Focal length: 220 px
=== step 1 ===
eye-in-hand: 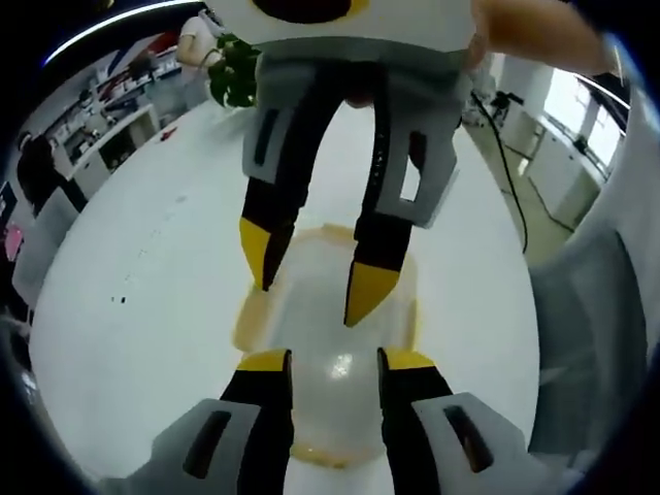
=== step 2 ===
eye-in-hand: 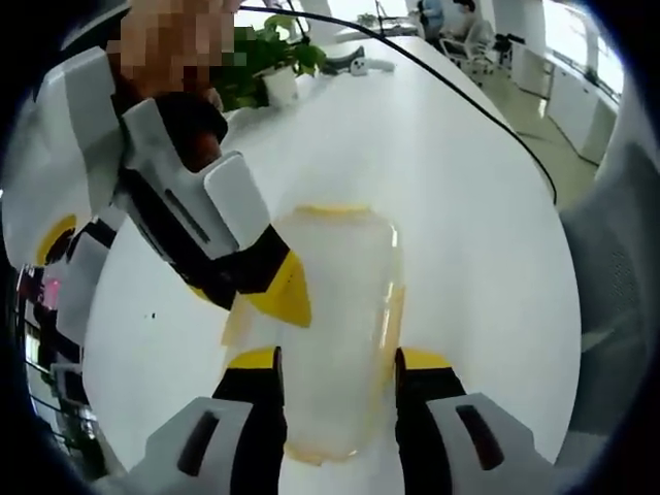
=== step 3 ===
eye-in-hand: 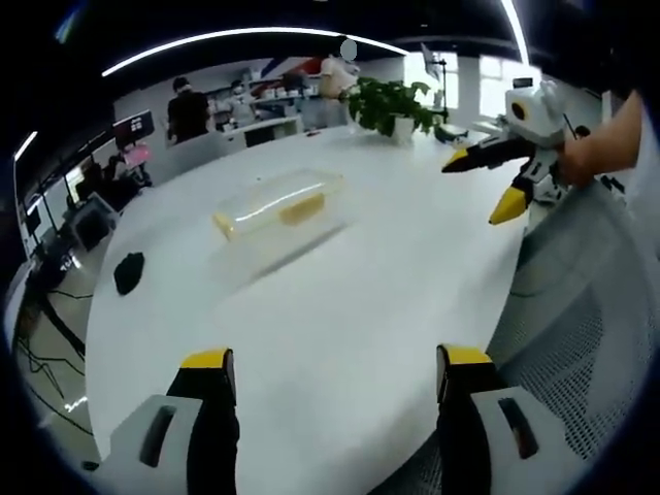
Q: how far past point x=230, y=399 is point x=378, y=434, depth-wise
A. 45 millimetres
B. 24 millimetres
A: A
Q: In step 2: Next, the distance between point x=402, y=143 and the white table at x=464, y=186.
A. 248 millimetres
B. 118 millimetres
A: B
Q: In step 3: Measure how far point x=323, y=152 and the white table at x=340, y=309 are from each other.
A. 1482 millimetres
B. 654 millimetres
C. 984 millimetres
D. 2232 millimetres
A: B
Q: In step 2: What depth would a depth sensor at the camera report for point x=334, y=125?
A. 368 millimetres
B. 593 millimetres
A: A
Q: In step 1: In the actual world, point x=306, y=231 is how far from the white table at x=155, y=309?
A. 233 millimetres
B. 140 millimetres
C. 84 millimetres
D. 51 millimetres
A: A
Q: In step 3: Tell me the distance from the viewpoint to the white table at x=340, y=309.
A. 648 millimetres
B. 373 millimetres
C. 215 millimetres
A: C
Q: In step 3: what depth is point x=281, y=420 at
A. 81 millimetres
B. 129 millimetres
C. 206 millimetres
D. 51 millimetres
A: B
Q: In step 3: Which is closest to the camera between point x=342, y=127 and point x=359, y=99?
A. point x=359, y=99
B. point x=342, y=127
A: A
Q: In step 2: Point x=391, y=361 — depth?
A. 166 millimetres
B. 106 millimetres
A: A
